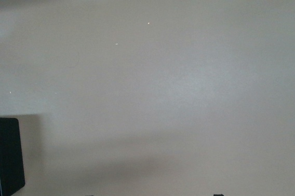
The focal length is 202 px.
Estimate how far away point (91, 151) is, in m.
0.631
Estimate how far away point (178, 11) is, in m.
0.591
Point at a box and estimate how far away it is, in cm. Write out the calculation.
Location: (10, 156)
Opposite edges: (12, 118), (12, 193)
Size in the image = 193 - 118 = 75 px
True size ≈ 22.2 cm
Distance = focal length * true size / size in the image = 202 * 22.2 / 75 = 59.8 cm
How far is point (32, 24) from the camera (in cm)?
59.6
